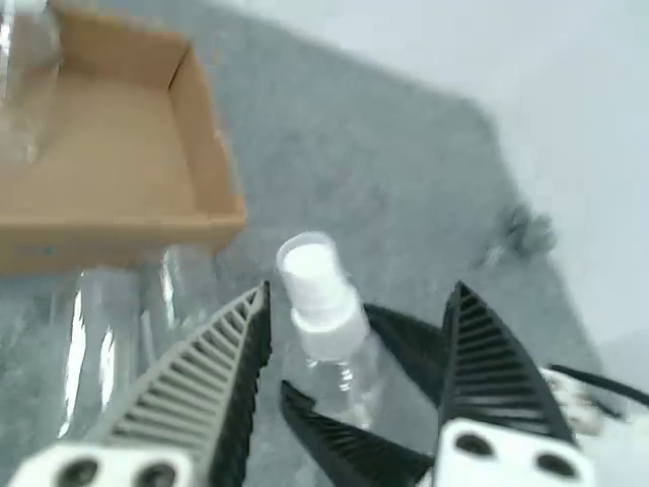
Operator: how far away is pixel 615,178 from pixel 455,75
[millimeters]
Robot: 299
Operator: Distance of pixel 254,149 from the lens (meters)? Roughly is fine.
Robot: 0.50
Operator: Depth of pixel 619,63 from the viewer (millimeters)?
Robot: 717
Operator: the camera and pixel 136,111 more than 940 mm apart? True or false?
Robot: false
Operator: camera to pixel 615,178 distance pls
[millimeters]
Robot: 710
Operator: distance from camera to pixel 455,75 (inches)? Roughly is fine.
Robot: 31
